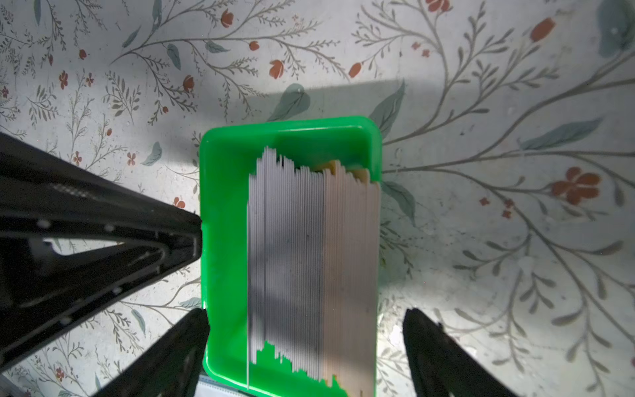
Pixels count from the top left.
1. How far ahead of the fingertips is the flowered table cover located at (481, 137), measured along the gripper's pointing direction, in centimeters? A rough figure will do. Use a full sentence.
Counting only the direction the gripper points, the flowered table cover located at (481, 137) is ahead of the jaw tips by 5 centimeters.
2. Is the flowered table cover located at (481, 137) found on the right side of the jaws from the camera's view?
Yes
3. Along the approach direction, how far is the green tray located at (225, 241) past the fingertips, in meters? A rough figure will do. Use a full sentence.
In the gripper's forward direction, the gap from the tips to the green tray located at (225, 241) measures 0.04 meters.
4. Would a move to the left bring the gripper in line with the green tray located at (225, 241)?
Yes
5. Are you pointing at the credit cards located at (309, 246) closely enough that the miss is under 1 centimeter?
No
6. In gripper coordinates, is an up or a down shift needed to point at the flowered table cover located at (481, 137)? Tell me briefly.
Go up.
